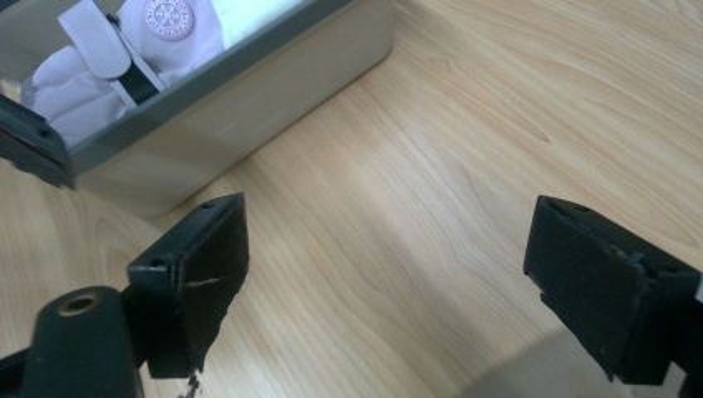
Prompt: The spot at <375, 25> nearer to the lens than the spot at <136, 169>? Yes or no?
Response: no

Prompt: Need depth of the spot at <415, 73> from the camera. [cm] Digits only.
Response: 28.7

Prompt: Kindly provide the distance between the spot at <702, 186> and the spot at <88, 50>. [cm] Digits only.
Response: 39.1

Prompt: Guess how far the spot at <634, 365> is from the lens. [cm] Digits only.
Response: 6.6

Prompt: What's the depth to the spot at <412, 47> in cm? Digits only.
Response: 30.0

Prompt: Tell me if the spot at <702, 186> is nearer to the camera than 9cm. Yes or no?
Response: no

